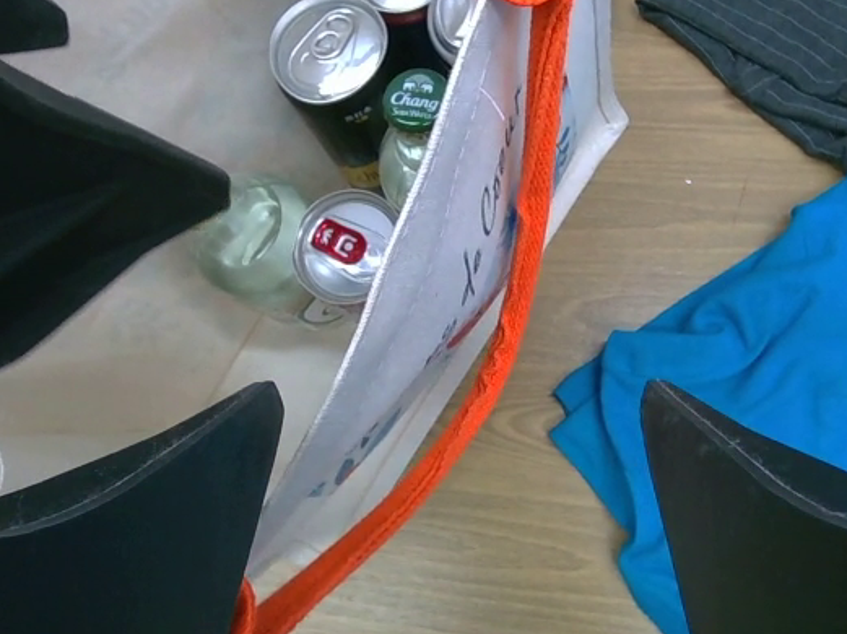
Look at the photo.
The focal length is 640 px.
Operator: From the wrist camera's view, on which side of the gripper, left or right, could another object sit while sharing the silver-topped beverage can at pixel (327, 49)'s side?
Robot: left
Operator: Which of the silver can at pixel (345, 233) or the silver-topped beverage can at pixel (327, 49) has the larger y coordinate if y increases downward in the image?
Robot: the silver can
